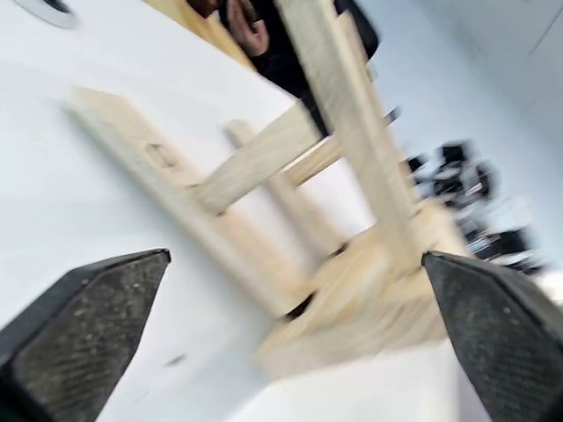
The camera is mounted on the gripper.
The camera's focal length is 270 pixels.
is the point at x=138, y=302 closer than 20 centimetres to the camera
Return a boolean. True
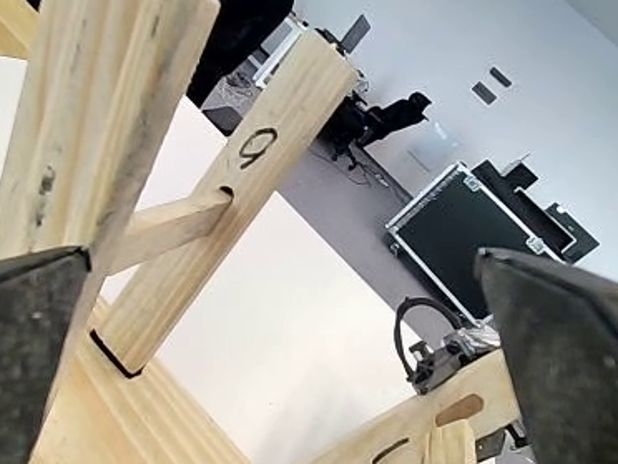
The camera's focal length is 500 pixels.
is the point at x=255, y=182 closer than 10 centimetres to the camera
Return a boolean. False
